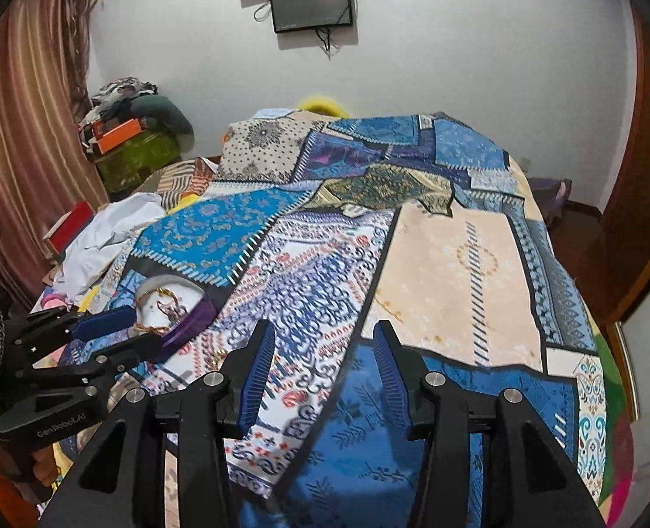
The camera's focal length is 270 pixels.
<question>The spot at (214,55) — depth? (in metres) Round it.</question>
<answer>The spot at (214,55) sits about 1.11 metres away.</answer>
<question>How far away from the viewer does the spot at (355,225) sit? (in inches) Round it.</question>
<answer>I'd estimate 12 inches.</answer>
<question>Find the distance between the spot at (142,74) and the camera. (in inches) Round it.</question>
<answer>Its depth is about 46 inches.</answer>
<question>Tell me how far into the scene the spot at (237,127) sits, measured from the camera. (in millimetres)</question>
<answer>Depth: 633 millimetres.</answer>
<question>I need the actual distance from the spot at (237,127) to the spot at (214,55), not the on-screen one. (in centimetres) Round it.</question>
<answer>Straight line: 104 centimetres.</answer>
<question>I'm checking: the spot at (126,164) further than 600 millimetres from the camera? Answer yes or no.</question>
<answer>yes</answer>
